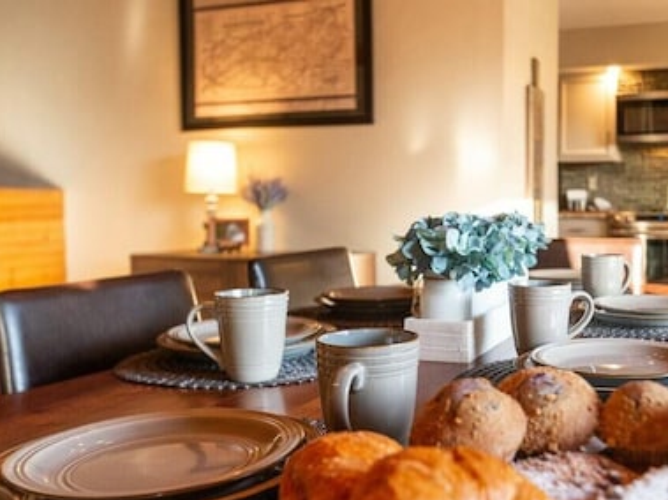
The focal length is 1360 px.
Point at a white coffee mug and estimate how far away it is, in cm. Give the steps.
Location: (369, 379)
Opposite edges: (351, 328), (402, 442)
Apparent size = sqrt((402 - 351)^2 + (442 - 328)^2) = 125 px
Physical size: about 11.5 cm
Distance from the camera = focal length * physical size / apparent size = 1360 * 11.5 / 125 = 125.1 cm
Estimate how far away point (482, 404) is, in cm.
106.1
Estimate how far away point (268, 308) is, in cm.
171.0
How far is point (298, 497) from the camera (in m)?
0.94
